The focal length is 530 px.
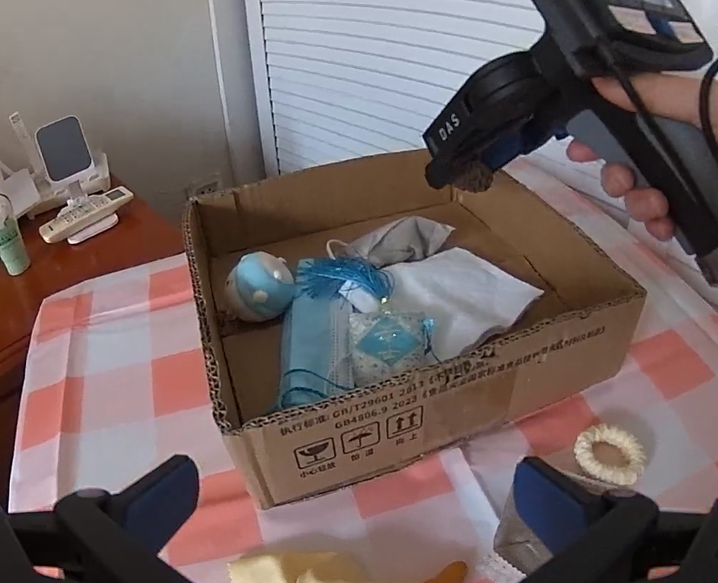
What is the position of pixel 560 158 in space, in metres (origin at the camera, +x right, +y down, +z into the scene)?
(0.234, -0.158, 0.571)

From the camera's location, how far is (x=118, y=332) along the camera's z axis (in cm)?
39.5

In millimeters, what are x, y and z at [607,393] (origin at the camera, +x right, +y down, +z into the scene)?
(171, 67, 327)

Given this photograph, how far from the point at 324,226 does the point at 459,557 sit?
31.1 cm

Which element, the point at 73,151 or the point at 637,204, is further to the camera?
the point at 73,151

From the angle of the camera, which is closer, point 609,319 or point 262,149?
point 609,319

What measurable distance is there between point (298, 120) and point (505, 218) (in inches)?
24.11

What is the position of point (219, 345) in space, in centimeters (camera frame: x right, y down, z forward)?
(-8.4, 3.2, 30.8)

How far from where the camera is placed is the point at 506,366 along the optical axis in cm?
26.8

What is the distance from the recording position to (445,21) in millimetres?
598

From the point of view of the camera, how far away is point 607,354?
0.30 m

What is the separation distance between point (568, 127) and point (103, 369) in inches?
13.81

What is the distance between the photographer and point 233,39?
90.7 cm

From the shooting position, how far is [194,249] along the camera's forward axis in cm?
35.7

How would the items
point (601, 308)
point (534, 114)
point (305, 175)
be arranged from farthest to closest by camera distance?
point (305, 175) → point (601, 308) → point (534, 114)

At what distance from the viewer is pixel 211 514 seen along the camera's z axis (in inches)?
10.69

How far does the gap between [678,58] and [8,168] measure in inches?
34.71

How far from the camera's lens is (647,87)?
0.599 feet

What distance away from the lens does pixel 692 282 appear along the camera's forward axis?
0.46 m

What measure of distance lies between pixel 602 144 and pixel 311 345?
0.676 feet

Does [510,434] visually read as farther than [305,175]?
No

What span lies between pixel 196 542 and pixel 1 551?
22.2 centimetres

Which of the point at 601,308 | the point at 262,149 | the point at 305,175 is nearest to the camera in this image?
the point at 601,308
